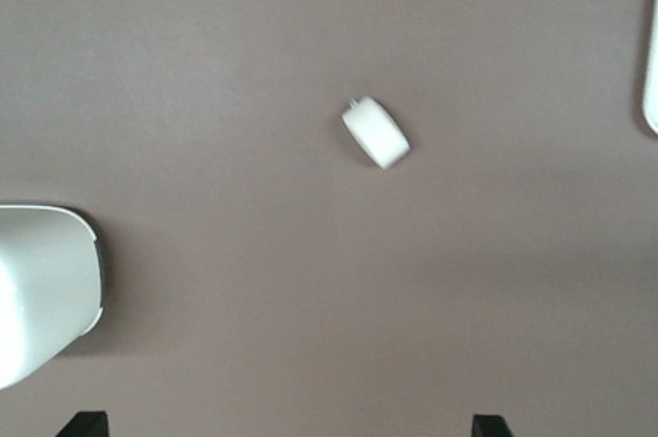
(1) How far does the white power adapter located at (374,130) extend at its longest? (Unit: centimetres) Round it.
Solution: Looks like 7 centimetres.
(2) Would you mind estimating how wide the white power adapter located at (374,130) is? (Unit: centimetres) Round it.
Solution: Approximately 4 centimetres.
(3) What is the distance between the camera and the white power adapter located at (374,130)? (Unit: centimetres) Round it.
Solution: Roughly 56 centimetres.
